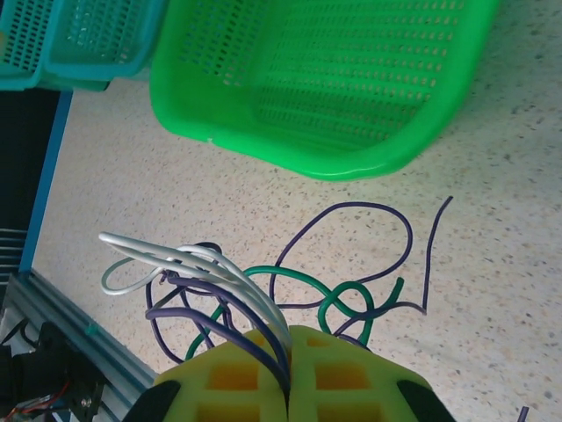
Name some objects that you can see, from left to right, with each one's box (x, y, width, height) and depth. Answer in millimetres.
1. teal plastic basket: [45, 0, 122, 80], 472 mm
2. green plastic basket: [150, 0, 349, 180], 302 mm

